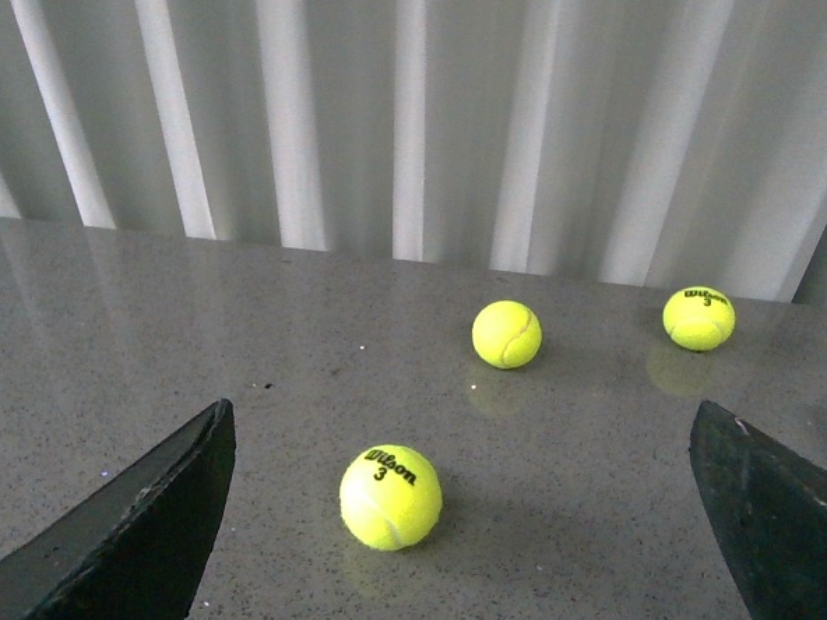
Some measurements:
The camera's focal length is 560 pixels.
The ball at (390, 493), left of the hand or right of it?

Left, I think.

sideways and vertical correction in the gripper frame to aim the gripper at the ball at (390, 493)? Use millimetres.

The gripper should go 19 mm to the left and 205 mm down.

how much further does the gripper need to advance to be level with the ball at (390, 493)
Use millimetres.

The ball at (390, 493): 165 mm.

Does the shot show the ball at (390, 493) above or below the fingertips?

The ball at (390, 493) appears below the fingertips in the shot.

